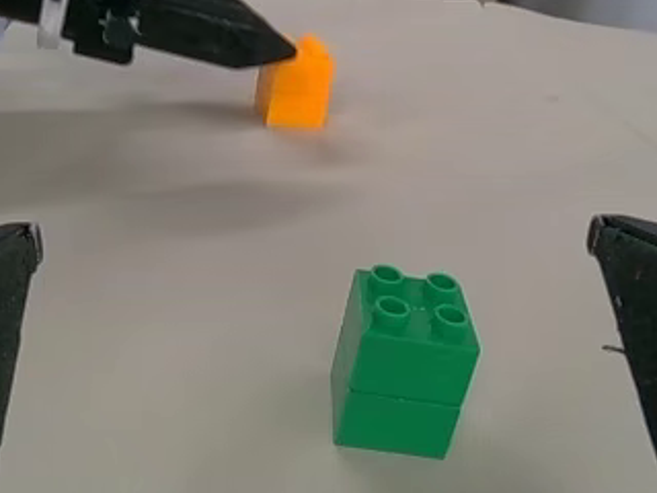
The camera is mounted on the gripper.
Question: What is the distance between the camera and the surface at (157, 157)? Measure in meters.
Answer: 0.354

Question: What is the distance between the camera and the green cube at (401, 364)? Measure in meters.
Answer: 0.217

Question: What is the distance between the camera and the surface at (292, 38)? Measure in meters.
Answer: 0.554

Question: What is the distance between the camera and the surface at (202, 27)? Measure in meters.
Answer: 0.360

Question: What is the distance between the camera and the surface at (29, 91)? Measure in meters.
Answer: 0.385

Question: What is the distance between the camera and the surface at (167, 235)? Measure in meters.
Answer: 0.303

